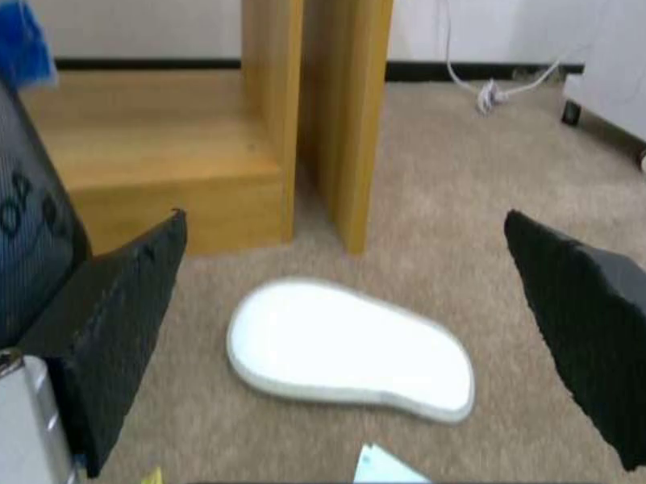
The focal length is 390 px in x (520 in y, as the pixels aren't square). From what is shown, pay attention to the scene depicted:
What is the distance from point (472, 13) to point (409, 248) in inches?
36.03

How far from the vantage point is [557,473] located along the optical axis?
389 millimetres

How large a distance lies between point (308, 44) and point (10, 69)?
0.509 meters

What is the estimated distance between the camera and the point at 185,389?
0.408 metres

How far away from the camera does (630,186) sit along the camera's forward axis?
0.887 m

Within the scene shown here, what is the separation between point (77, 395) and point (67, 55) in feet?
3.817

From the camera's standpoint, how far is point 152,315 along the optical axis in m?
0.100

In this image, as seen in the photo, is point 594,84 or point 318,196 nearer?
point 318,196

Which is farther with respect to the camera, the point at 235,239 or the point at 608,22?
the point at 608,22

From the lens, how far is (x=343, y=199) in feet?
1.960

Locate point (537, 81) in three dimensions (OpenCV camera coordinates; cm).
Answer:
(77.2, -43.5, 141.0)

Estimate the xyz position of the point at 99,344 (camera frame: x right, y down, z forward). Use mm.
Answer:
(-44, 15, 77)

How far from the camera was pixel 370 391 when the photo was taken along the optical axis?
0.405 meters

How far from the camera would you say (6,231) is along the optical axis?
0.878 feet

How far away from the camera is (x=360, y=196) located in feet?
1.832

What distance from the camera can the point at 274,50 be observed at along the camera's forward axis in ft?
1.796

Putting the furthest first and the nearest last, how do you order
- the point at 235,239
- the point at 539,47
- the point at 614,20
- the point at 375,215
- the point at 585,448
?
the point at 539,47 → the point at 614,20 → the point at 375,215 → the point at 235,239 → the point at 585,448

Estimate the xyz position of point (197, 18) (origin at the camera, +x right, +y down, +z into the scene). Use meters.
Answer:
(-0.335, -0.448, 1.033)

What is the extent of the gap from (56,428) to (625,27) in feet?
4.172

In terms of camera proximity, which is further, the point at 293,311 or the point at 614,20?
the point at 614,20

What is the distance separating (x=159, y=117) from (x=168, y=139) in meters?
0.074

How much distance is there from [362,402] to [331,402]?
33 mm

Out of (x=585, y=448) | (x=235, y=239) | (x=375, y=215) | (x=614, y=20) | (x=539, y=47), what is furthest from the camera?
(x=539, y=47)
